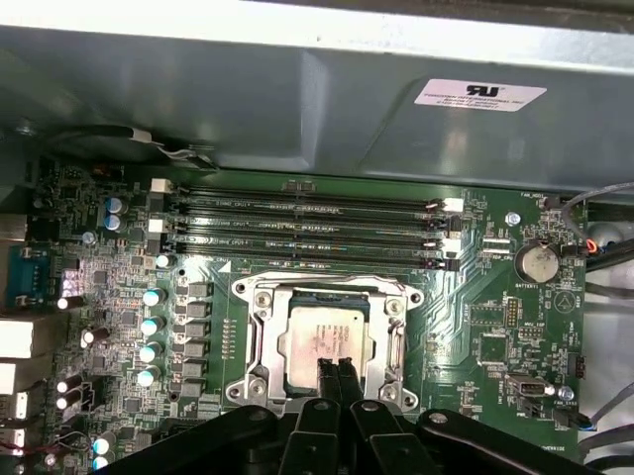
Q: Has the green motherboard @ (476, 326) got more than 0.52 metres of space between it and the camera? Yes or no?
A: no
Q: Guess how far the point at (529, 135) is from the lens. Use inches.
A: around 5.3 inches
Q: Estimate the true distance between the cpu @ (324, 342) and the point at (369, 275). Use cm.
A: around 4.3 centimetres
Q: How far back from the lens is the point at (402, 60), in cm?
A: around 9.0 centimetres
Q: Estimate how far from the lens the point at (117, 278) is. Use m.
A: around 0.211 metres
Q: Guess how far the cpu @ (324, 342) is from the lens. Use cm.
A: around 20.6 centimetres
